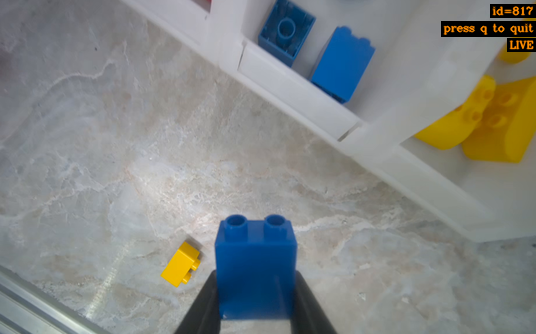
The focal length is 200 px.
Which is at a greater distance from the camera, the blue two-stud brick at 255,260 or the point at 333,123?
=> the point at 333,123
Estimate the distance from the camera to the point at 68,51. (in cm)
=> ~16.8 cm
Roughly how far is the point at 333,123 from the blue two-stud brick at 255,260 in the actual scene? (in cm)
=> ~10.6 cm
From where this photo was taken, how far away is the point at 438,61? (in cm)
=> ~10.2 cm
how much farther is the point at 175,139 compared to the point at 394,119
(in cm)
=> ~5.8 cm
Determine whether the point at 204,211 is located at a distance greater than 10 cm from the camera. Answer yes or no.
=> yes
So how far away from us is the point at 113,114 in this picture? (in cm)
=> ~17.5 cm
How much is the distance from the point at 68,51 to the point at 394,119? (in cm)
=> ~26.9 cm
